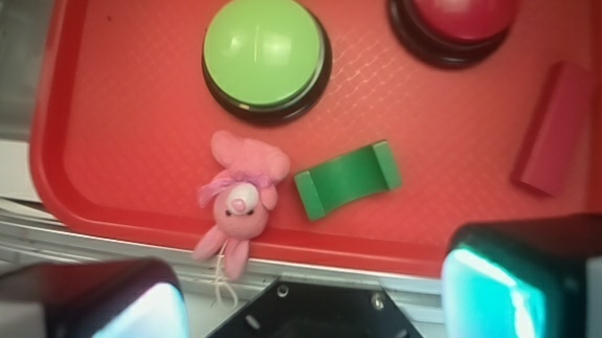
Quick check: width of the small dark green block? Answer in a sentence.
Answer:
The small dark green block is approximately 3.0 cm in width.
I need the length of the small dark green block. Answer in a sentence.
Answer:
The object referred to as the small dark green block is roughly 6.0 cm long.
how far is it the small dark green block seen at x=348, y=178 to the pale green domed button seen at x=264, y=55
Answer in a sentence.
Answer:
Taking depth into account, the small dark green block and the pale green domed button are 9.0 cm apart.
